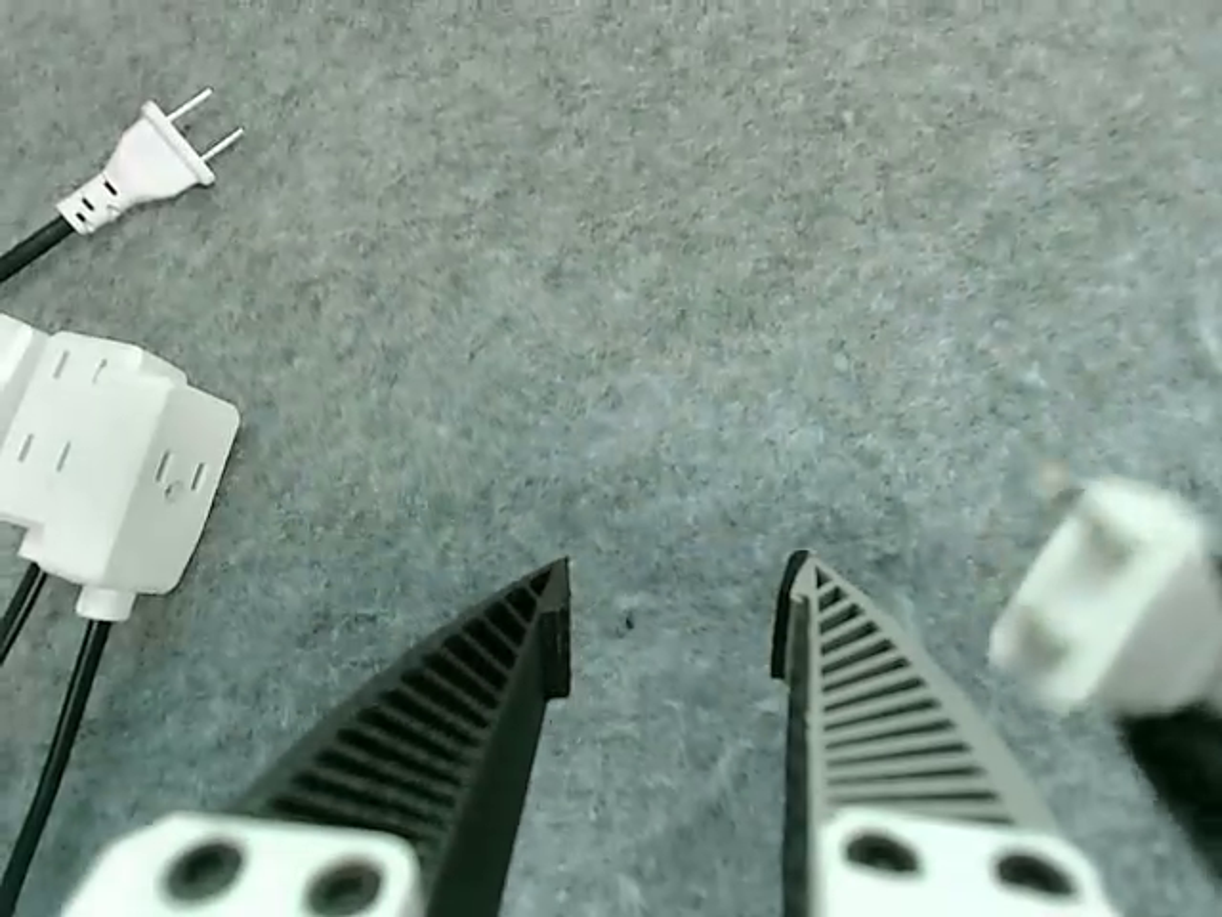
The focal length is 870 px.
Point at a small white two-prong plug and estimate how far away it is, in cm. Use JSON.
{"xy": [155, 163], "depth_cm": 23.3}
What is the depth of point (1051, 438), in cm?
18.5
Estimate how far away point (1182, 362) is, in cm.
18.5
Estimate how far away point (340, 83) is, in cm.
24.5
